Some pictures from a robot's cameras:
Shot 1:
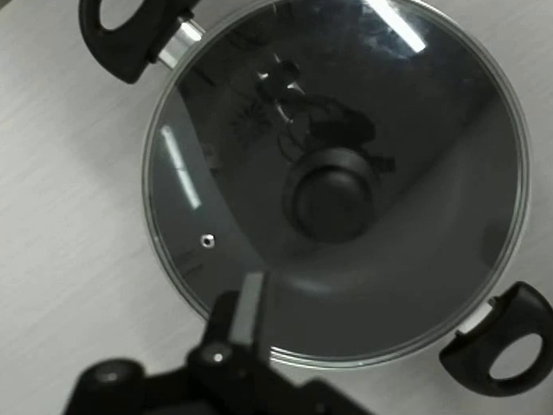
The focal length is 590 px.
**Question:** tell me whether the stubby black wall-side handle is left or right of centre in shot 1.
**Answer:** Right

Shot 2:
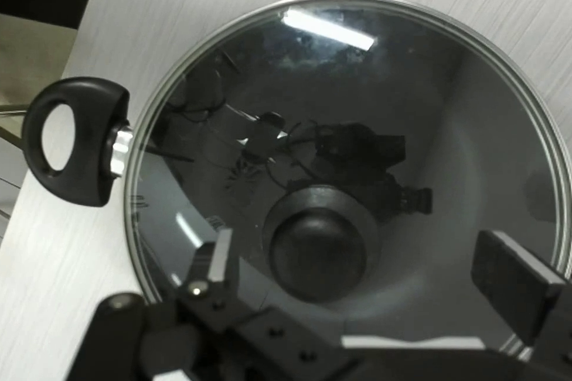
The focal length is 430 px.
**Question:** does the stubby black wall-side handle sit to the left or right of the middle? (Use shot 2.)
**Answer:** Left

